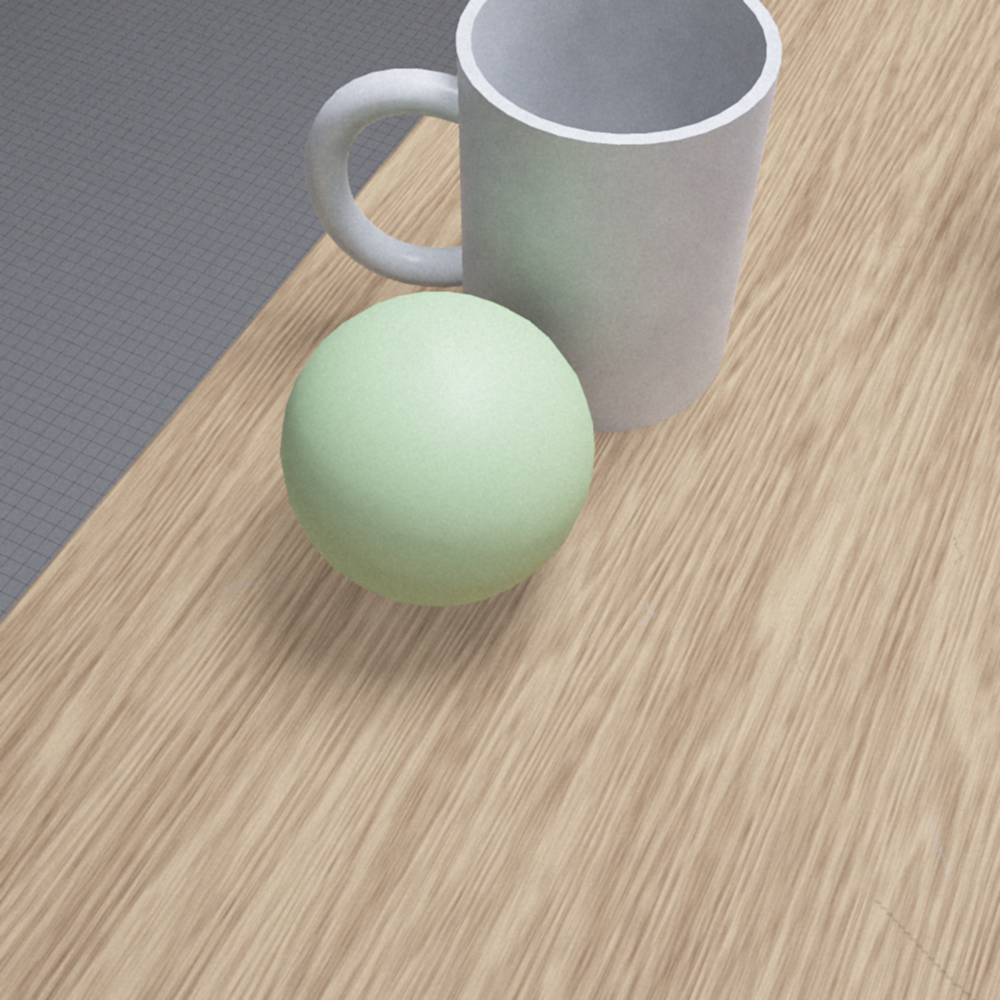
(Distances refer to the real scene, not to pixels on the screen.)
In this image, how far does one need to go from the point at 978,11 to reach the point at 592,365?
22.5cm

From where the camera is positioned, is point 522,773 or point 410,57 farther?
point 410,57

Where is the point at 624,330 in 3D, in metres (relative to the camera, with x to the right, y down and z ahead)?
(0.028, -0.039, 0.315)

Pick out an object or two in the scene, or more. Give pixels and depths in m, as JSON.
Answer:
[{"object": "mug", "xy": [581, 200], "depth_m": 0.285}]

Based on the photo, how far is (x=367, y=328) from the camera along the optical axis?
27.8 centimetres

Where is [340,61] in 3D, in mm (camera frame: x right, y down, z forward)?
(-213, -585, 1842)

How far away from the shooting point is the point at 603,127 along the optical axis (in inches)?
13.77

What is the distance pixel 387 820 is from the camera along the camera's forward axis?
282 millimetres

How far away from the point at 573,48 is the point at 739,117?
0.068 meters

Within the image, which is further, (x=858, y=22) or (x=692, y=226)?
(x=858, y=22)

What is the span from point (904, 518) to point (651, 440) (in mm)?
63

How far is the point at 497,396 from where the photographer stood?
268mm

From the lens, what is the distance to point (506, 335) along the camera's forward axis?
0.277m

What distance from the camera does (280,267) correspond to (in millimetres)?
1608

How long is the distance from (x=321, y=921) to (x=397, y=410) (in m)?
0.101

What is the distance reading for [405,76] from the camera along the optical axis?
0.990 ft

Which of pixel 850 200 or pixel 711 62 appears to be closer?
pixel 711 62

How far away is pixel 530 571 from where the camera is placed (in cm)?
29.0
